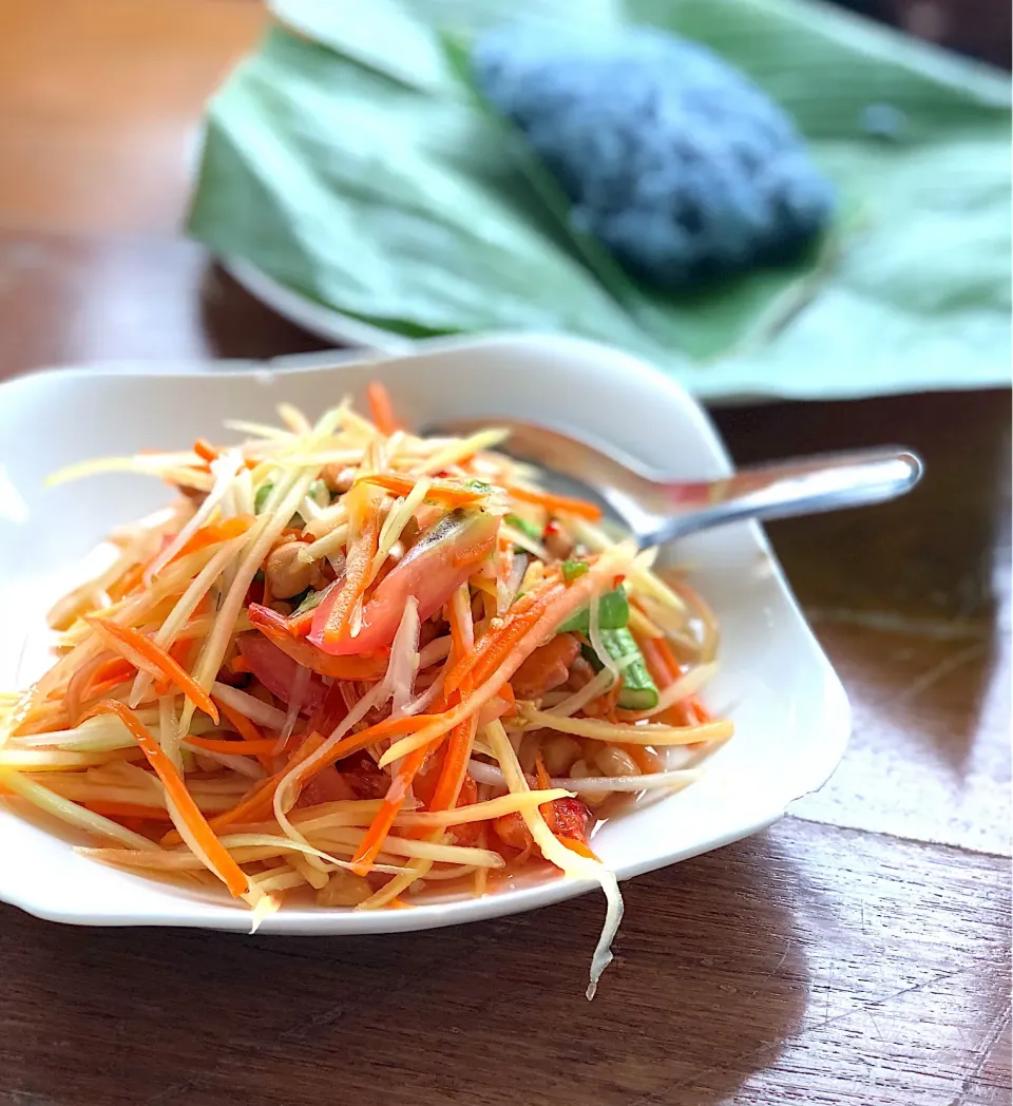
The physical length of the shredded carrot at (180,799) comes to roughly 5 centimeters.
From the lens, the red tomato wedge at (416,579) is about 37 centimeters away.
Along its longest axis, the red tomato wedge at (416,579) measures 5 centimeters.
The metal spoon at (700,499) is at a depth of 45 centimeters.
